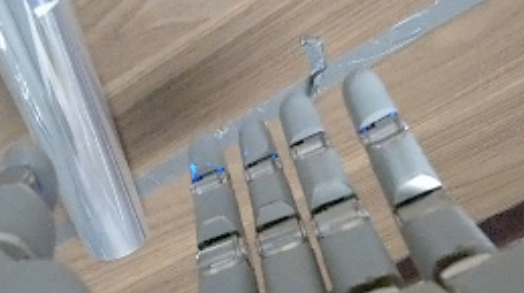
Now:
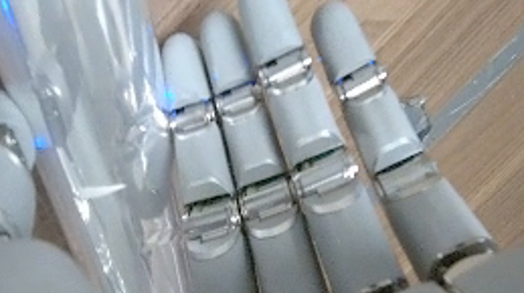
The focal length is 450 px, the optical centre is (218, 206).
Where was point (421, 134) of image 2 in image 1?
[319, 72]
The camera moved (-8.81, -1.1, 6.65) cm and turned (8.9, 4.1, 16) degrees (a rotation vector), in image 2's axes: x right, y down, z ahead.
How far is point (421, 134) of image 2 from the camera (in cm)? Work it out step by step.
Same point in image 1: (319, 72)
Lens distortion: small, but non-square pixels can throw off triangulation
Estimated depth ~ 25.7 cm
